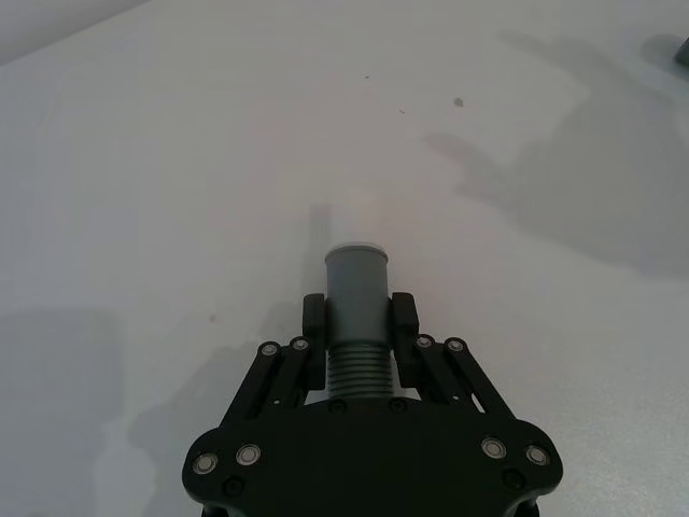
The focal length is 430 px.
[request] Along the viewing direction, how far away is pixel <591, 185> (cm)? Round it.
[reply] 22
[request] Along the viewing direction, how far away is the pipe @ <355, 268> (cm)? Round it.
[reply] 17
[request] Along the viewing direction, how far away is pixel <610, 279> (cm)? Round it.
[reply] 20
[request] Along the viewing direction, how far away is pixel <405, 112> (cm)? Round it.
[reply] 24
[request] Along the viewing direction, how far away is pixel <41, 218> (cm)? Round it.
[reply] 23
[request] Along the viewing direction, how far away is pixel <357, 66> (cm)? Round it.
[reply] 26
